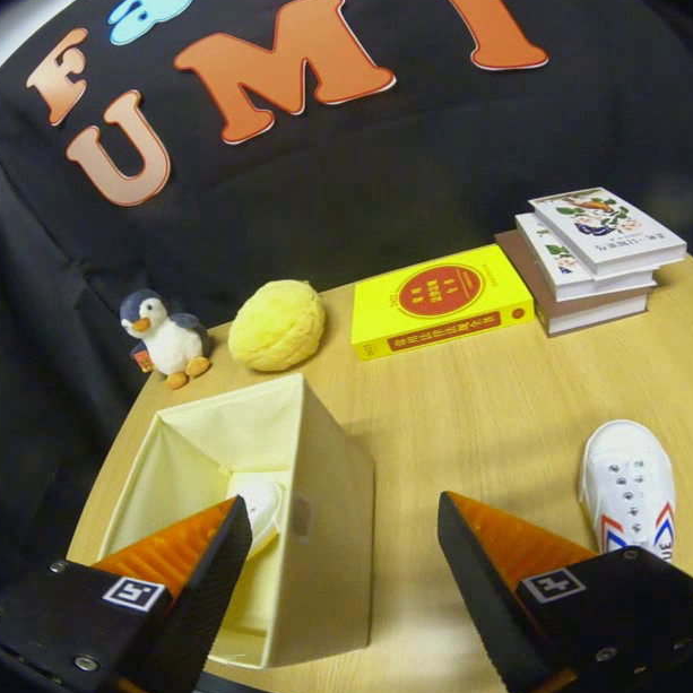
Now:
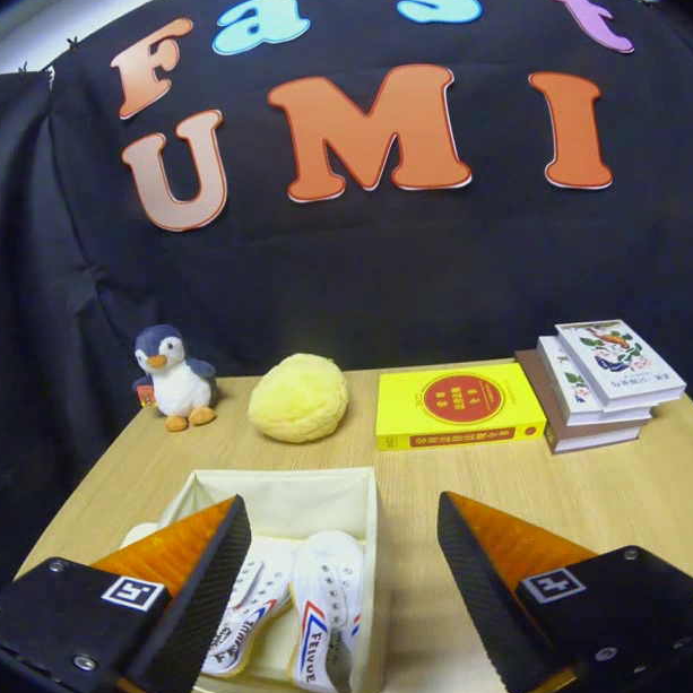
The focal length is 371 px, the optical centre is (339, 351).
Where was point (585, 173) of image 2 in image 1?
[515, 55]
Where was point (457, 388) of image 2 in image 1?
[433, 281]
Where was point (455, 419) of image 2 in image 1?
[432, 313]
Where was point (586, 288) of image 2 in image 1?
[555, 162]
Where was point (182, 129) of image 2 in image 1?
[109, 115]
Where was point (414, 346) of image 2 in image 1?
[391, 250]
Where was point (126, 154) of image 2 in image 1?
[69, 153]
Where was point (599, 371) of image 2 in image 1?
[581, 237]
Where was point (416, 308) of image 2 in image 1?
[383, 216]
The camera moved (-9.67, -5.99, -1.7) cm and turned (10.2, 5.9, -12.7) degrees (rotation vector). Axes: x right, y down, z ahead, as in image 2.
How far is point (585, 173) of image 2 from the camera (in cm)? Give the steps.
In image 1: (515, 55)
Lens distortion: too large to triangulate
Depth ≈ 53.0 cm
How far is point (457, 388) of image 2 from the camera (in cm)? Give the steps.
In image 1: (433, 281)
Lens distortion: too large to triangulate
Depth ≈ 59.2 cm
